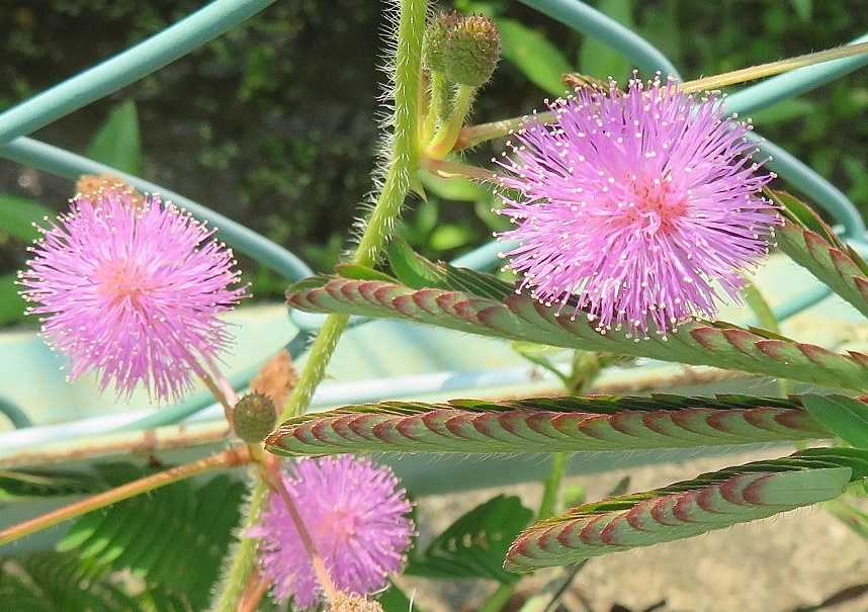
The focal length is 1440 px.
1. what depth is the yellow-green stem segment at pixel x=452, y=123 at
Use centimeters.
about 10.9 cm
2. is the pink flower head at pixel x=634, y=205 closer than 20 cm to the camera
Write 1 for yes and 0 for no.
1
3. Along the viewing direction, how far away is the green leaflet at pixel x=545, y=427 in centimeters?
about 9.8 cm
4. Not the pixel distance, the real one: how far is the yellow-green stem segment at pixel x=452, y=123 from the green leaflet at pixel x=545, y=427 in centimeters?
about 2.5 cm
5. please estimate depth for the spot at pixel x=555, y=215
Use centimeters.
about 10.0 cm
6. Based on this photo, what's the distance between the spot at pixel x=552, y=154 and the pink flower head at pixel x=634, y=205 in centimeters?
about 0.7 cm
7. Camera distance of the spot at pixel x=552, y=154 in centimeters?
about 10.1 cm
8. is the spot at pixel x=573, y=278 closer than 16 cm to the camera
Write 1 for yes and 0 for no.
1
